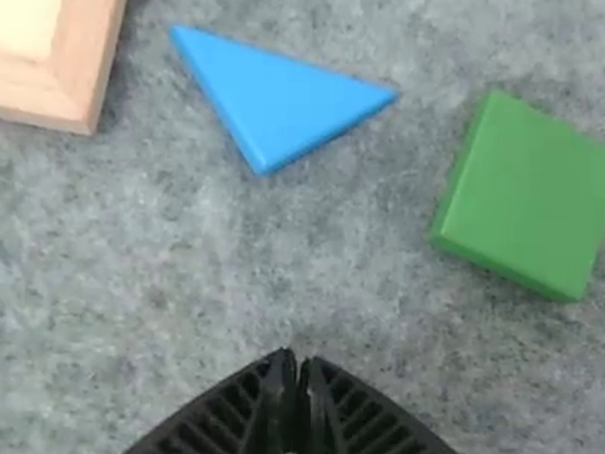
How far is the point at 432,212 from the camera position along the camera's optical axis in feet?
0.49

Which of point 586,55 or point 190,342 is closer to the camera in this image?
point 190,342

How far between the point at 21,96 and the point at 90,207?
2.4 centimetres

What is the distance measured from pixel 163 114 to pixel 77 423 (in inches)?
2.55

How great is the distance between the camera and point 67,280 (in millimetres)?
136

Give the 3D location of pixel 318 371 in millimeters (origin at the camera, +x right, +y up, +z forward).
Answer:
(3, -27, 122)

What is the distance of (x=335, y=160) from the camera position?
148 mm

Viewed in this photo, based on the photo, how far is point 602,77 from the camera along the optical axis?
161mm

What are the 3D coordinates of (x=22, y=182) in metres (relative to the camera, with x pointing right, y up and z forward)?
(-0.055, 0.009, 0.138)

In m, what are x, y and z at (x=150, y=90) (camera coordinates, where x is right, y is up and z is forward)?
(-0.032, 0.028, 0.145)

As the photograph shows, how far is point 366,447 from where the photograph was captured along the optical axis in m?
0.10

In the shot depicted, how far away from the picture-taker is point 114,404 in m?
0.13

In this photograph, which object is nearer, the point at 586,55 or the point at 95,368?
the point at 95,368

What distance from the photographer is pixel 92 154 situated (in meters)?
0.14

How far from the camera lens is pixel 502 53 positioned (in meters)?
0.16

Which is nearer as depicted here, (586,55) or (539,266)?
(539,266)

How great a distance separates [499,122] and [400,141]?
2.2 cm

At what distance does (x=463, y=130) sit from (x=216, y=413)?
85mm

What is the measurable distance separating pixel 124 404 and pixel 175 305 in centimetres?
2.2

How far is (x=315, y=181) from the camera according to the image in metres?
0.15
